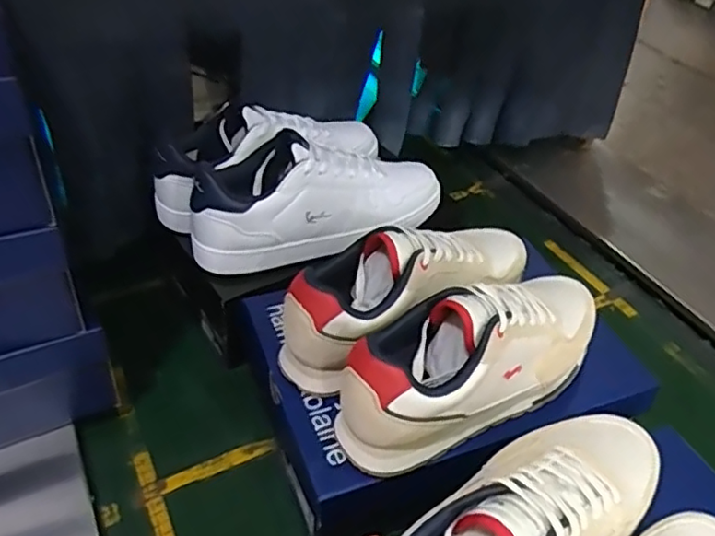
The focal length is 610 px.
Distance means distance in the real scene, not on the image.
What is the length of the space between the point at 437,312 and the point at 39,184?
0.314 m

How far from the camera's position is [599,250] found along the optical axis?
3.082 feet

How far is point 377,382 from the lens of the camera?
17.44 inches

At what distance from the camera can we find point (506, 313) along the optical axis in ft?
1.629

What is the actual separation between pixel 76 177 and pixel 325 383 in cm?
49.8

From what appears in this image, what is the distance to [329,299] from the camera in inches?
19.60

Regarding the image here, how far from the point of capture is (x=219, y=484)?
0.611 metres

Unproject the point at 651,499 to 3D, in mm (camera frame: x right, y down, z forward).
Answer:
(217, 170, 452)

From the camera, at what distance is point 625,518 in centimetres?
41.7

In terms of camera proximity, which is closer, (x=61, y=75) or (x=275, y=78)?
(x=61, y=75)

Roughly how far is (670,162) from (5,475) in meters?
2.455

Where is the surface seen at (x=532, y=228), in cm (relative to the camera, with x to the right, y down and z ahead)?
(27.3, -6.1, 96.3)

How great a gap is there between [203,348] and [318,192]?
0.238 meters

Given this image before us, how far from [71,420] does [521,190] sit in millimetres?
761

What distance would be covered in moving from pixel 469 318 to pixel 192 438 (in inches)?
16.13

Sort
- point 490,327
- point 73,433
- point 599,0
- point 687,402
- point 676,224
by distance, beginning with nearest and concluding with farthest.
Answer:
point 490,327, point 73,433, point 687,402, point 599,0, point 676,224

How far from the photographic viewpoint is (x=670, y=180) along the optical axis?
2365mm

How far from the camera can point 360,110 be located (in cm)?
89.1

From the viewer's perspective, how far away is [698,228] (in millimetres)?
1105

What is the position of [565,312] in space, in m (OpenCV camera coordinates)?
(0.192, 0.041, 0.568)

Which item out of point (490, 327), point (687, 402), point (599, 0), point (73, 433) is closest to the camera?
point (490, 327)

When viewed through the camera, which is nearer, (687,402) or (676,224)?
(687,402)

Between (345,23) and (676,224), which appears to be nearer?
(345,23)
